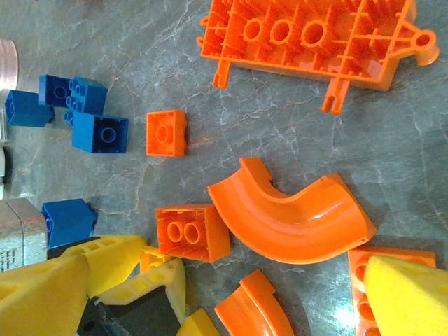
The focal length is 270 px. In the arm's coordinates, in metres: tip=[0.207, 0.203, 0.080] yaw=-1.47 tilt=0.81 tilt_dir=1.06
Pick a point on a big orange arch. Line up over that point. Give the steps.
Big orange arch: pixel (287, 218)
Where the gripper would land: (296, 236)
Error right in the picture ≈ -0.005 m
Error up in the picture ≈ 0.008 m
Picture right, in the arm's axes = (cos(yaw), sin(yaw)) = (cos(-1.47), sin(-1.47)) = (0.101, -0.995)
Picture up, in the arm's axes = (-sin(yaw), cos(yaw)) = (0.995, 0.101)
Move = error right × picture right + error up × picture up = -0.005 × (0.101, -0.995) + 0.008 × (0.995, 0.101) = (0.007, 0.006) m
New position = tip + move = (0.207, 0.203) + (0.007, 0.006) = (0.214, 0.209) m
Distance to move = √(0.007² + 0.006²) = 0.009 m
Lined up before moving (within 0.02 m)? 0.009 < 0.02, so yes
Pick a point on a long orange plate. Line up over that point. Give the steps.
Long orange plate: pixel (308, 42)
Where the gripper would land: (296, 236)
Error right in the picture ≈ 0.010 m
Error up in the picture ≈ 0.087 m
Picture right, in the arm's axes = (cos(yaw), sin(yaw)) = (cos(-1.47), sin(-1.47)) = (0.101, -0.995)
Picture up, in the arm's axes = (-sin(yaw), cos(yaw)) = (0.995, 0.101)
Move = error right × picture right + error up × picture up = 0.010 × (0.101, -0.995) + 0.087 × (0.995, 0.101) = (0.088, -0.001) m
New position = tip + move = (0.207, 0.203) + (0.088, -0.001) = (0.295, 0.202) m
Distance to move = √(0.088² + (-0.001)²) = 0.088 m
Lined up before moving (within 0.02 m)? 0.088 ≥ 0.02, so no
